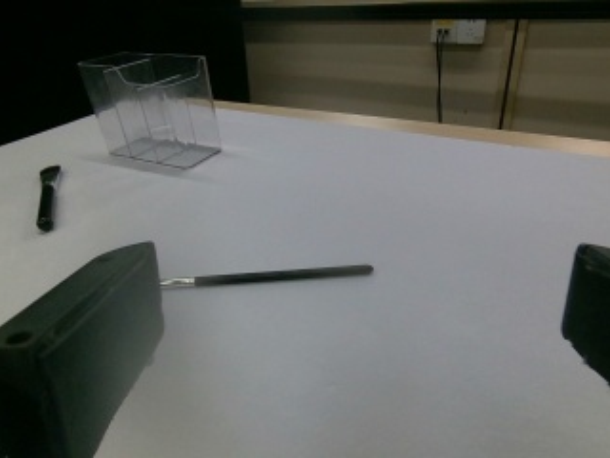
### depth of point (490,373)
Use centimetres. Number only.
19.3

### How far into the scene is point (344,96), counting from the camera in centimetres? Number only.
162.7

### Let me know how far beyond point (530,218) point (426,81) sits along the viewing direction. Use centimetres. Number only.
115.6

### Nearer to camera: point (191,111), or point (284,342)?
point (284,342)

### Tell me if point (292,178) is nearer to the camera than 19 cm. Answer yes or no.
No.

### Estimate, in the real 3D scene, the distance from point (284,342) to point (292,178). Use centimetres. Number only.
20.2

